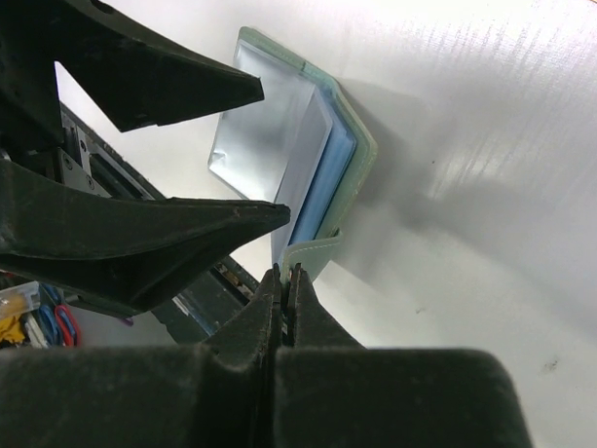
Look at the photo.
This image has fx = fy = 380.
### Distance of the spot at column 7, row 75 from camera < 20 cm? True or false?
true

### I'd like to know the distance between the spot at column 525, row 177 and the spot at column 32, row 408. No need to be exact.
17 cm

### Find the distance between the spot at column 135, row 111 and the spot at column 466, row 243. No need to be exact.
17 cm

